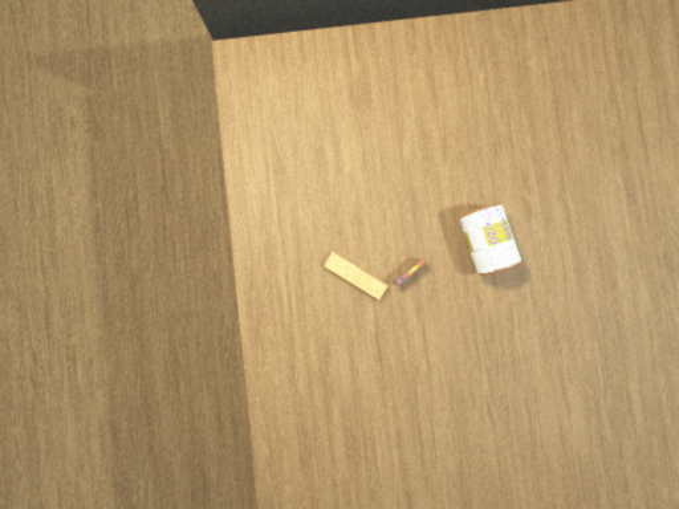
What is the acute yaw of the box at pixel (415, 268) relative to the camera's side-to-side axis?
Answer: About 40 deg
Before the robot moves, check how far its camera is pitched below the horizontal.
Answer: About 86 deg
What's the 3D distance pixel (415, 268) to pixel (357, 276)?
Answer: About 10.3 cm
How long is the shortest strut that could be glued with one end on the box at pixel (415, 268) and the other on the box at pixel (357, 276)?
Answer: About 1.4 cm
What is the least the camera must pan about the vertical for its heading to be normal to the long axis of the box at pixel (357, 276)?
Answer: About 32 deg
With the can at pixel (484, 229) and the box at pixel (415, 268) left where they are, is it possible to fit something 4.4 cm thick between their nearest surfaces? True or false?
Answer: True
